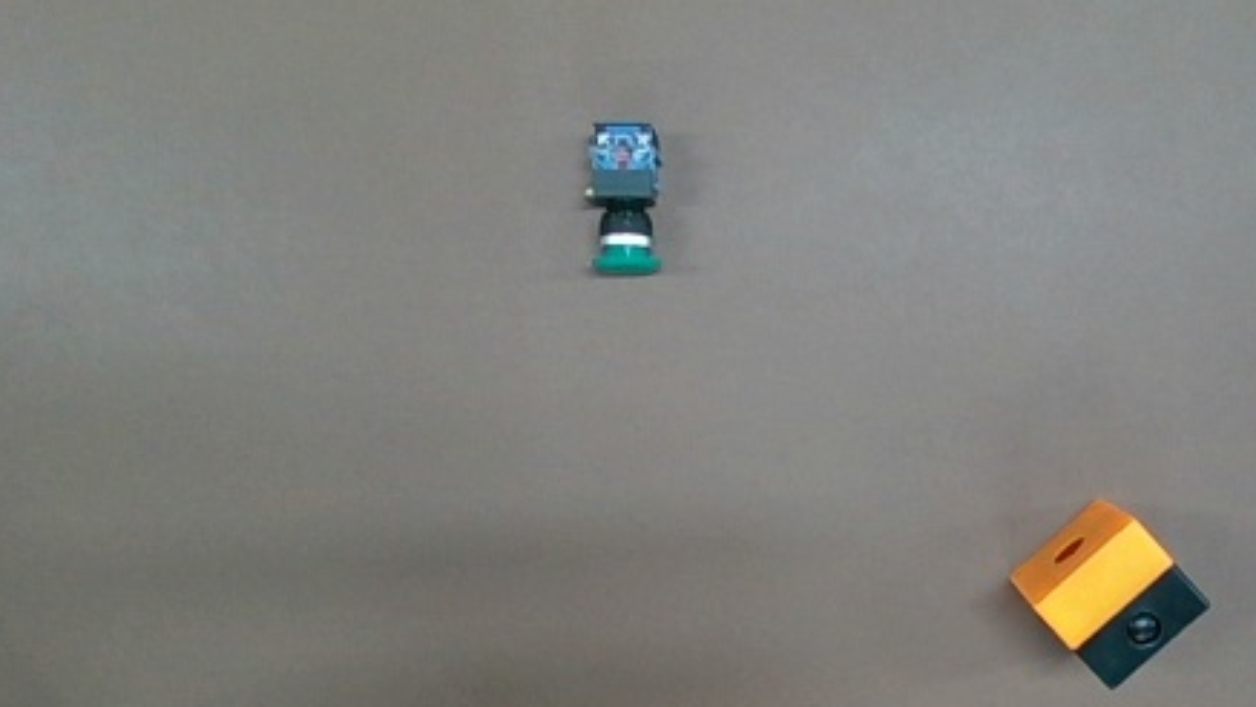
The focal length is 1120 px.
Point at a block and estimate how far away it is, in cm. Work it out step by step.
Position in the image: (1107, 587)
Endpoints: (1058, 534), (1160, 648)
Span in pixels = √((1160 − 1058)² + (648 − 534)²) = 153 px
True span ≈ 8.6 cm
Distance from the camera = focal length × true span ÷ span in pixels = 1120 × 8.6 ÷ 153 = 63.0 cm
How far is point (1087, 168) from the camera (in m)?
0.627
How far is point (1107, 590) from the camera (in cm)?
58.9
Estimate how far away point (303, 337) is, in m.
0.644
